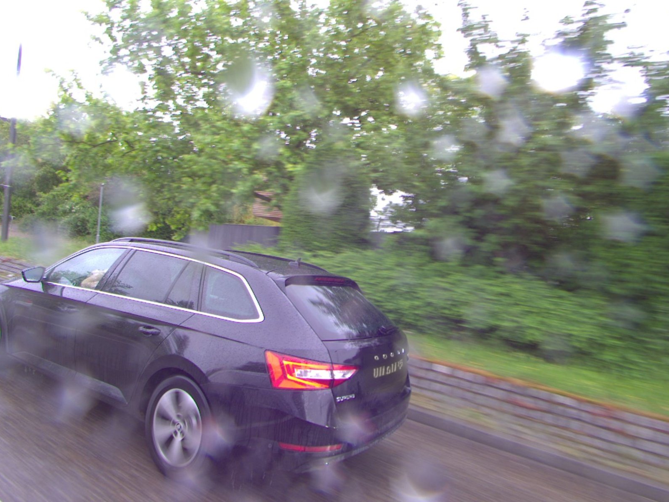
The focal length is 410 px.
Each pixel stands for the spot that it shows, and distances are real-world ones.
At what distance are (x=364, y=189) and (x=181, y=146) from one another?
6519 millimetres

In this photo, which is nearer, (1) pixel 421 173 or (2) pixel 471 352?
(2) pixel 471 352

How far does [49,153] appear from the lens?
1254cm

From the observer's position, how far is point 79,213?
30.0 m

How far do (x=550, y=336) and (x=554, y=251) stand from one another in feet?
8.63

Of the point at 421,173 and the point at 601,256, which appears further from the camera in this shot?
the point at 421,173

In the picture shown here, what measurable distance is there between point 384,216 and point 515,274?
255cm

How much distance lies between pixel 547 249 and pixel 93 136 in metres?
14.5

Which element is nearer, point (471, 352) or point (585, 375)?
point (585, 375)

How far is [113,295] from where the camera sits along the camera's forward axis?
3400mm

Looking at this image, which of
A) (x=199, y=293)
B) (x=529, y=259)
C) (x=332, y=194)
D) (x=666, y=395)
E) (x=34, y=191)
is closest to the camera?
(x=199, y=293)

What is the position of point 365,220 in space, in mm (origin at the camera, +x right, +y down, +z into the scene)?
(698, -658, 9278)

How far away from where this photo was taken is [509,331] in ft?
19.5

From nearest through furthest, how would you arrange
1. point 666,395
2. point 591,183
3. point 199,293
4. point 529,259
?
point 199,293 → point 666,395 → point 591,183 → point 529,259

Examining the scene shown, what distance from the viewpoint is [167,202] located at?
1765cm

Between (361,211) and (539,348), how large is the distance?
4.60 meters

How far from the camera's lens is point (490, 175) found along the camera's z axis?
6.01 m

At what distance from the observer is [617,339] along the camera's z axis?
17.5 ft

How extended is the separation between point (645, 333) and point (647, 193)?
1742mm

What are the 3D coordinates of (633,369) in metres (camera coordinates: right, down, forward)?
(3.80, 1.44, 5.17)

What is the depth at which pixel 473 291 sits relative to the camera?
6.32 m

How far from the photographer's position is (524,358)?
5.56 metres

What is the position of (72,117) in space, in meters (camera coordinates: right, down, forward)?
(-7.64, -3.74, 12.23)
